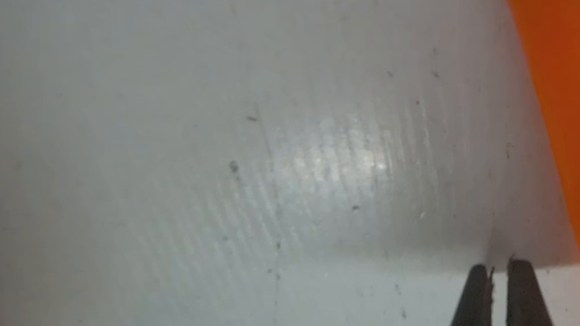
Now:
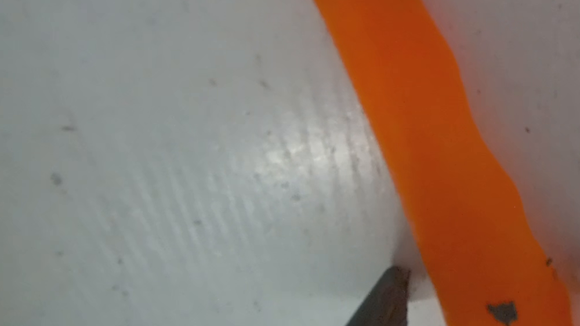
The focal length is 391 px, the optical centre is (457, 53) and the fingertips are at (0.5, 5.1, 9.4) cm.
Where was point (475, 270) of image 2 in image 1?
out of view
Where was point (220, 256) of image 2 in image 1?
[371, 240]
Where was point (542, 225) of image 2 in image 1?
out of view
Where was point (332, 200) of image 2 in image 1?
[482, 186]
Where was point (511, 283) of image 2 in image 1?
out of view
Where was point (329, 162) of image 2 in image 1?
[484, 149]
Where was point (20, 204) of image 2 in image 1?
[198, 190]
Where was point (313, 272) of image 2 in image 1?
[455, 255]
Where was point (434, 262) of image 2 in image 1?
out of view
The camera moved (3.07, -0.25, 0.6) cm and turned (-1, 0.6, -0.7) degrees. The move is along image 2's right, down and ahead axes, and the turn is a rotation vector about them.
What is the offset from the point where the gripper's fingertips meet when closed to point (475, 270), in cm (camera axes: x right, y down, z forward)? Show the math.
Match in image 1: out of view, so can't triangulate
Estimated depth ≈ 8.1 cm
Right of the camera ≈ 0.4 cm
Down from the camera ≈ 4.2 cm
Offset = (right, down, depth) - fingertips = (0.4, 4.2, 8.1) - (0.5, 5.1, 9.4) = (-0.1, -0.9, -1.3) cm
Between the fingers? maybe
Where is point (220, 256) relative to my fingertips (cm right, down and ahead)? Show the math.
Match in image 1: (371, 240)
Lens distortion: small
Corrected for the turn = (371, 240) rotated by (1, -0.6, 0.7) degrees = (365, 231)
Shift in x = 365 - 220 = 145 px
Pixels from centre = 365 - 457 = -92 px
Depth = (focal length · move right - pixels from centre · move ahead) / shift = (391 · 3.07 - (-92) · 0.6) / 145 = (1200.37 - (-55.2)) / 145 = 1255.57 / 145 = 8.7 cm
Right of the camera ≈ -5.3 cm
Down from the camera ≈ 4.2 cm
Offset = (right, down, depth) - fingertips = (-5.3, 4.2, 8.7) - (0.5, 5.1, 9.4) = (-5.8, -0.9, -0.7) cm
Between the fingers? no
